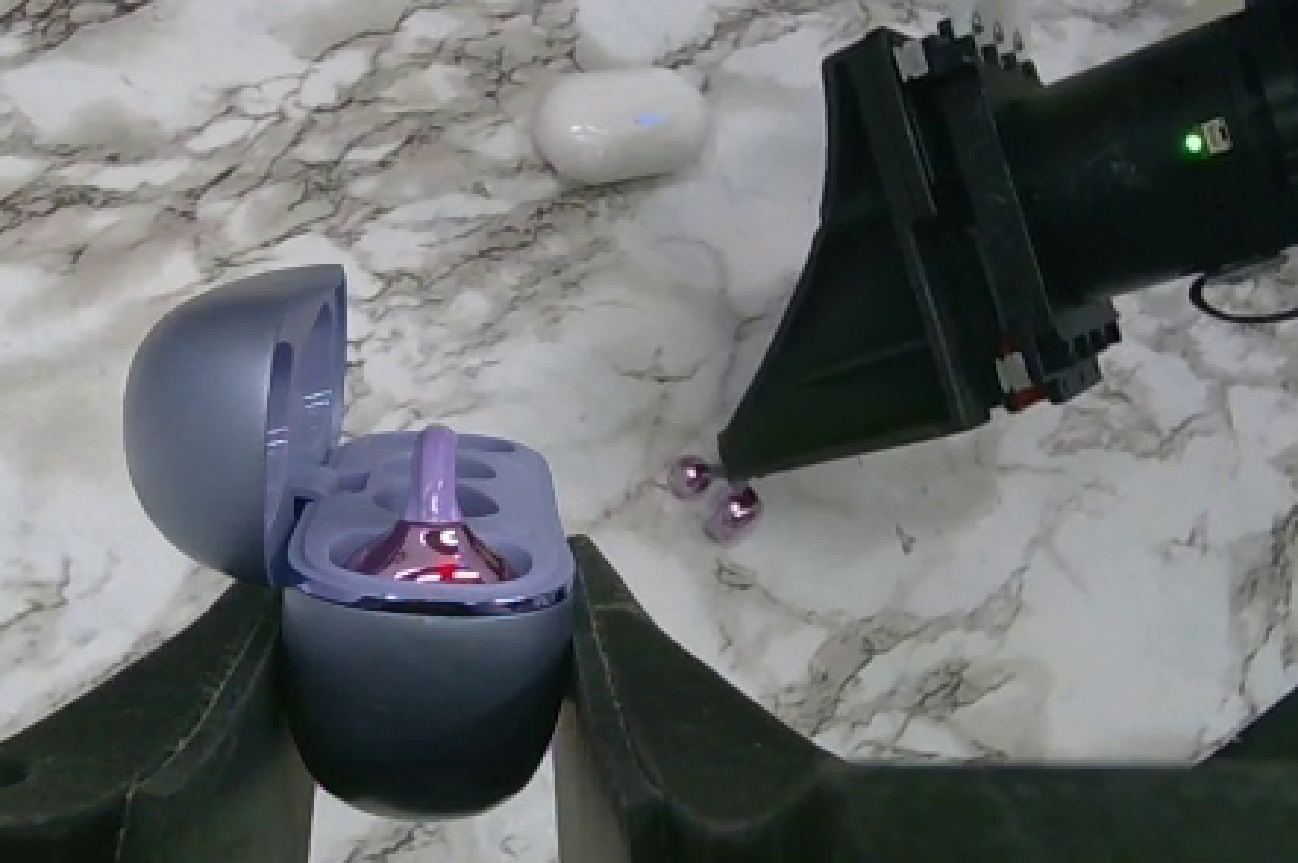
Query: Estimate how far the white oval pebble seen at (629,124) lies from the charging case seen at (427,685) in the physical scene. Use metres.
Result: My estimate is 0.324 metres.
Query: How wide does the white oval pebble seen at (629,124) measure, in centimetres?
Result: The white oval pebble seen at (629,124): about 3.9 centimetres.
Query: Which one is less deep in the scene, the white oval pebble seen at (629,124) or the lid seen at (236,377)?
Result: Looks like the lid.
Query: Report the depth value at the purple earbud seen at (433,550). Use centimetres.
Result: The depth is 12.0 centimetres.
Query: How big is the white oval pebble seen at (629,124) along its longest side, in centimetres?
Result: It measures roughly 6.2 centimetres.
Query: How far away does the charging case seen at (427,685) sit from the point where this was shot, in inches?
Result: Roughly 3.7 inches.
